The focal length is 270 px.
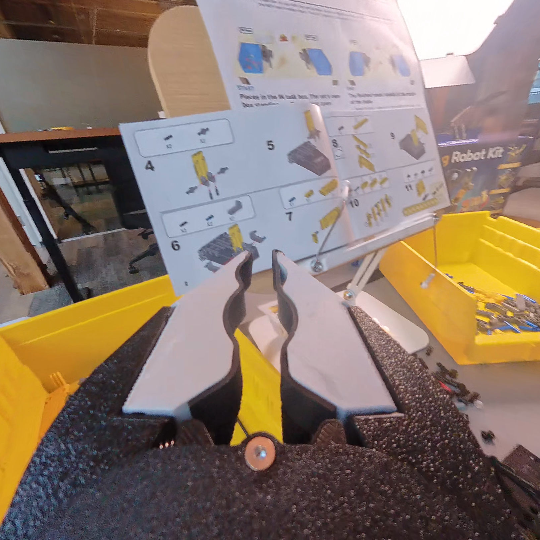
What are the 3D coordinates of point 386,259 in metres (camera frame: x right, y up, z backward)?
(0.222, 0.017, -0.514)

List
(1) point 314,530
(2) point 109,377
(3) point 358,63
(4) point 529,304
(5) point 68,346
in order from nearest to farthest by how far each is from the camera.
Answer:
(1) point 314,530 → (2) point 109,377 → (3) point 358,63 → (5) point 68,346 → (4) point 529,304

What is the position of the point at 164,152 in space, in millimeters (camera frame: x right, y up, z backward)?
(-77, 85, -201)

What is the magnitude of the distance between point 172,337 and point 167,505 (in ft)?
0.148

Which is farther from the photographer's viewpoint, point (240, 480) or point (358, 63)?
point (358, 63)

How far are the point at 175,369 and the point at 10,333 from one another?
348 millimetres

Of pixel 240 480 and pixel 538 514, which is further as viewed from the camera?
pixel 538 514

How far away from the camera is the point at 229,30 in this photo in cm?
23.3

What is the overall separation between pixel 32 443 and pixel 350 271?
0.537 meters

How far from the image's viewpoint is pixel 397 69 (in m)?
0.336

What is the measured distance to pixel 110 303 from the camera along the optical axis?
1.128 feet

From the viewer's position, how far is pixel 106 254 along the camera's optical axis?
270.7 centimetres

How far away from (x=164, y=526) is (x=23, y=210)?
3.799 metres

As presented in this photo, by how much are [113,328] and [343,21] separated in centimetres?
44.8

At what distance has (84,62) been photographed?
111.72 inches

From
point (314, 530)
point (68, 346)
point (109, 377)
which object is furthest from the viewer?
point (68, 346)

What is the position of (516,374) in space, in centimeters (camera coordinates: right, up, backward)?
(29.2, -12.4, -31.3)

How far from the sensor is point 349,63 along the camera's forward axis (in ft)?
0.977

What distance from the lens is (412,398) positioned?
0.214ft

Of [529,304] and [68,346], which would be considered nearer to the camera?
[68,346]

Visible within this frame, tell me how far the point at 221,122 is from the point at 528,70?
0.692 metres

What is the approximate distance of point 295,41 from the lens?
26.6 centimetres

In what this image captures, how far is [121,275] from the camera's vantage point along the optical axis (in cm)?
225.5
